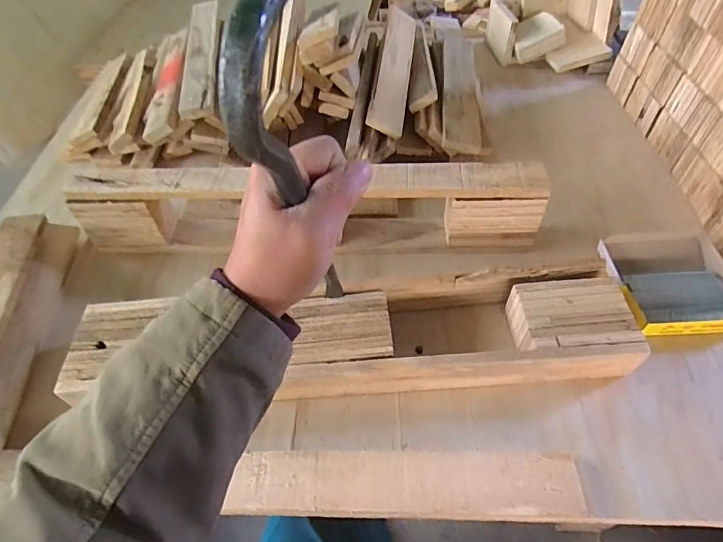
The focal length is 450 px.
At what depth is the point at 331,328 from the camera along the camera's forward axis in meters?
0.52

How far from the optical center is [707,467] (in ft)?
1.57

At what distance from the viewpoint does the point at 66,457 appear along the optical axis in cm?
24.7

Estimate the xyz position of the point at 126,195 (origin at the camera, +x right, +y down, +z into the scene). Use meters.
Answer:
(-0.326, -0.105, 0.607)

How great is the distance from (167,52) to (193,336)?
2.713 ft

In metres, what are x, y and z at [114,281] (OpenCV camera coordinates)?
(-0.397, 0.016, 0.704)

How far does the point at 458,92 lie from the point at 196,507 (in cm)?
74.4

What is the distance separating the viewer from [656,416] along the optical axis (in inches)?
20.17

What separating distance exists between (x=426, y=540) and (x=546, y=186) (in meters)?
0.82

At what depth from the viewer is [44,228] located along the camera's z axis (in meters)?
0.64

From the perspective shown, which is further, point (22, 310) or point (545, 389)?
point (22, 310)

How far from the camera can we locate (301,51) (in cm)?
67.2

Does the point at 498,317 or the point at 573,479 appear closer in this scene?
the point at 573,479

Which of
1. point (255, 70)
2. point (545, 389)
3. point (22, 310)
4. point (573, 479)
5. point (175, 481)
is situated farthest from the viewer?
point (22, 310)

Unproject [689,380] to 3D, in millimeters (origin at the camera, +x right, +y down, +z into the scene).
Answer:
(370, 124, 526)

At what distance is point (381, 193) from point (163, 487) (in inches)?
16.32

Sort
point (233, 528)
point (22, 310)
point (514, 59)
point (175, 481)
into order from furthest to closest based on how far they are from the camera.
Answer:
point (233, 528)
point (514, 59)
point (22, 310)
point (175, 481)

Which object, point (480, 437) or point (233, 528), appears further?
point (233, 528)

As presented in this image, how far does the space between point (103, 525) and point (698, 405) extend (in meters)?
0.58

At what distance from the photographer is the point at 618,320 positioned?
0.51 m

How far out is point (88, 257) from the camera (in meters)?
0.69

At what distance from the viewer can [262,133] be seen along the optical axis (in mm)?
172

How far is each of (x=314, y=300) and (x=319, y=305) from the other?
0.01 meters
